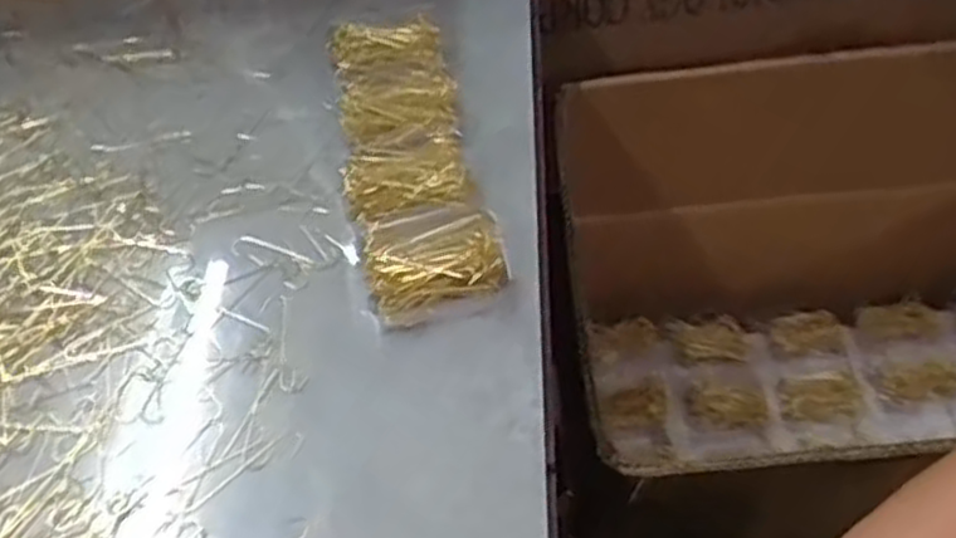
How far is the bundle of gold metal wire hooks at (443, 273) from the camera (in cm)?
47.9
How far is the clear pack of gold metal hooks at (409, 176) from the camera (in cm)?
51.2
